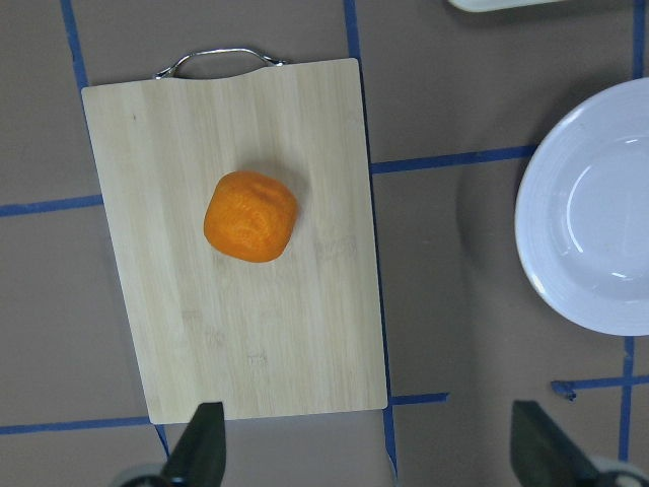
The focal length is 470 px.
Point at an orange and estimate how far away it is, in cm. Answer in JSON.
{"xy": [250, 215], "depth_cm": 36.6}
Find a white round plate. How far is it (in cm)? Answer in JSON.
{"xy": [582, 203], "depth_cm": 41.9}
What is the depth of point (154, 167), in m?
0.42
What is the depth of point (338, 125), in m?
0.41
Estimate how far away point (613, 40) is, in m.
0.39
